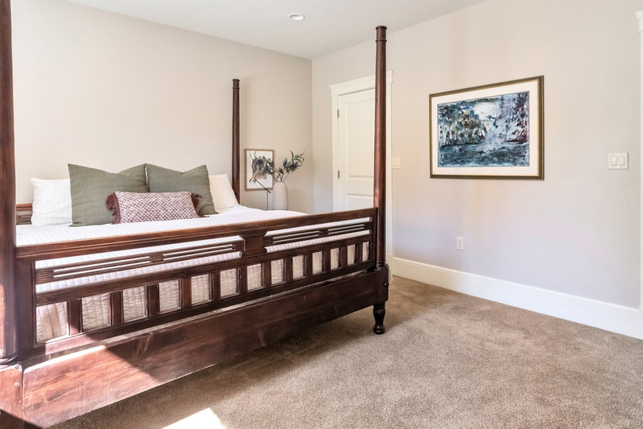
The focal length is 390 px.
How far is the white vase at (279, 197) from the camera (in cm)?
435.2
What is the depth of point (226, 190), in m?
3.812
